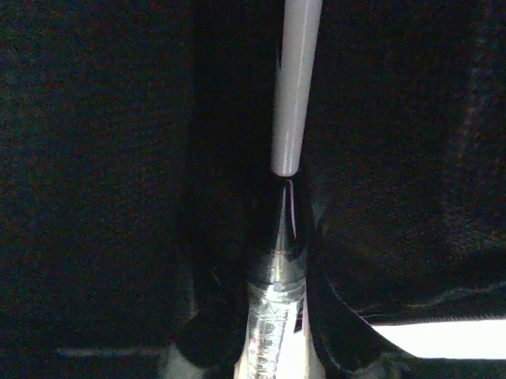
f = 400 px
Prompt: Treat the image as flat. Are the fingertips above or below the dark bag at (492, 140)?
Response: The fingertips appear below the dark bag at (492, 140) in the image.

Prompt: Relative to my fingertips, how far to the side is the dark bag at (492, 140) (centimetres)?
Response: For the dark bag at (492, 140): 5.2 centimetres to the right.

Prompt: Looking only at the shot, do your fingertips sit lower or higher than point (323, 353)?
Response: In the shot, the fingertips appear higher than point (323, 353).

